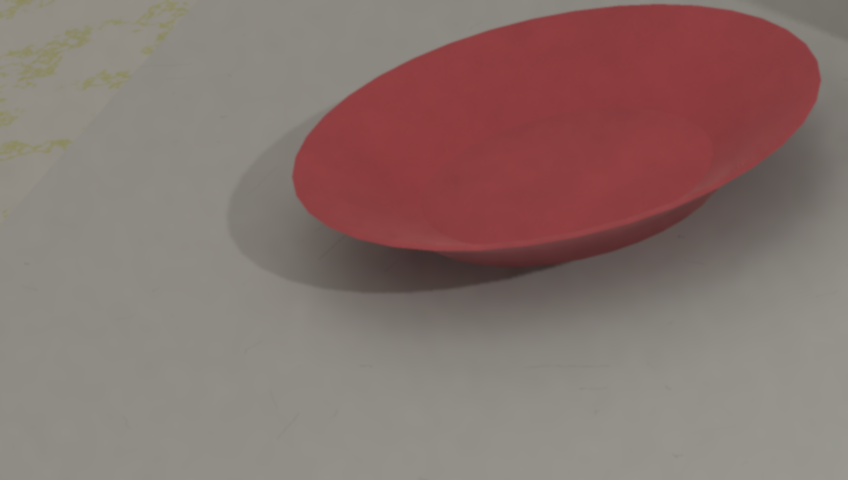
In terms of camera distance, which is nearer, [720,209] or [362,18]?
[720,209]

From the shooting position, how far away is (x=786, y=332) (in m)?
0.739

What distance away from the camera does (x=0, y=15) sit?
3401 millimetres

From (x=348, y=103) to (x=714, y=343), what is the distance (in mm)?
167

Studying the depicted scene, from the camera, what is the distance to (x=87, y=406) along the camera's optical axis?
78.4 centimetres

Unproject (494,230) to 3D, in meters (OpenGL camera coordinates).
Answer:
(0.019, 0.003, -0.813)

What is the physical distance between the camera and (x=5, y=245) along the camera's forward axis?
88.3 centimetres

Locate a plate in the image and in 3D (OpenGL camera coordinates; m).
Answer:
(557, 133), at (0.038, 0.030, -0.859)

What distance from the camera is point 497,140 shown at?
0.863m

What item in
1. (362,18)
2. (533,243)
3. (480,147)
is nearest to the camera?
(533,243)

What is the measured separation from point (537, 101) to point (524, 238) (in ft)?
0.259

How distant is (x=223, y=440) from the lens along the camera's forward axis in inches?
29.63

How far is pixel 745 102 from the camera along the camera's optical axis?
2.736ft

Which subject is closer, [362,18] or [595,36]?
[595,36]

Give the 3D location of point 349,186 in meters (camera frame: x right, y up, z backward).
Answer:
(-0.020, 0.015, -0.833)

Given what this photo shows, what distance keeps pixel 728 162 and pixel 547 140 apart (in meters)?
0.067

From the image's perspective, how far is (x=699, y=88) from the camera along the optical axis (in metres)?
0.853

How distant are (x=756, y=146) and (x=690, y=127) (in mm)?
46
